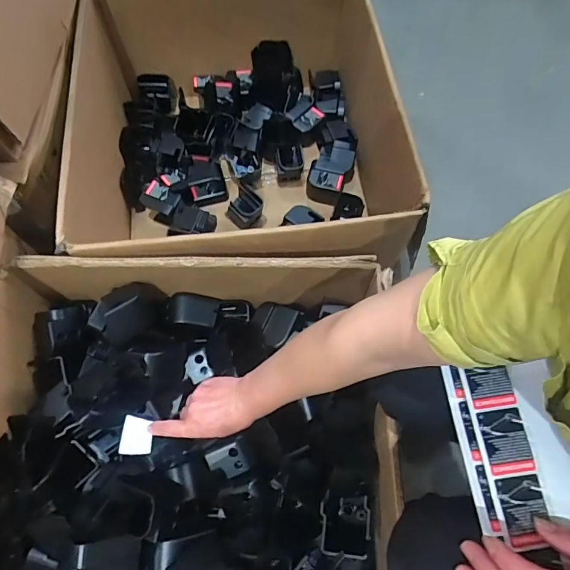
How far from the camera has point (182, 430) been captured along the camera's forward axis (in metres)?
0.50

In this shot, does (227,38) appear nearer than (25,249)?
No

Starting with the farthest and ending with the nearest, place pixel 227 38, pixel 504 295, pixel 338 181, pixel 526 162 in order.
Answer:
1. pixel 526 162
2. pixel 227 38
3. pixel 338 181
4. pixel 504 295

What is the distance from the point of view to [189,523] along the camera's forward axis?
567mm

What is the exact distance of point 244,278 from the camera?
0.63m

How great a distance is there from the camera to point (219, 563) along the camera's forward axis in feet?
1.61

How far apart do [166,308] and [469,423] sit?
482 mm

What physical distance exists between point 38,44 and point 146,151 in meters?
0.30

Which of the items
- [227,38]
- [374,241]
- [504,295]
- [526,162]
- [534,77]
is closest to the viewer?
[504,295]

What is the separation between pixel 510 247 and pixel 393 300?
4.08 inches

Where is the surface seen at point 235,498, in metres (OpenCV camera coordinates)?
(-0.071, 0.305, 0.607)

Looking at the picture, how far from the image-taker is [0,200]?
1.862ft

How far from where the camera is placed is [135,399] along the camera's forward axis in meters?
0.60

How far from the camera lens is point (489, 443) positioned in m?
0.35

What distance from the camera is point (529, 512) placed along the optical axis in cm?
33.5

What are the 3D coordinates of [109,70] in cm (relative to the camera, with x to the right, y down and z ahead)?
(-37.5, -45.8, 91.1)

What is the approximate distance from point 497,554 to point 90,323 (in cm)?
57.1

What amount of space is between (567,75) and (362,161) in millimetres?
800

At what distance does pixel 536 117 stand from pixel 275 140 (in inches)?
35.45

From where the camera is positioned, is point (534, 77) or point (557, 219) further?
point (534, 77)

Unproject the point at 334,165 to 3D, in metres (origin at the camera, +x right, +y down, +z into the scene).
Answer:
(0.107, -0.261, 0.930)

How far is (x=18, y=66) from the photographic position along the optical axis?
72.4 centimetres

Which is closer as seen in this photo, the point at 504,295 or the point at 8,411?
the point at 504,295
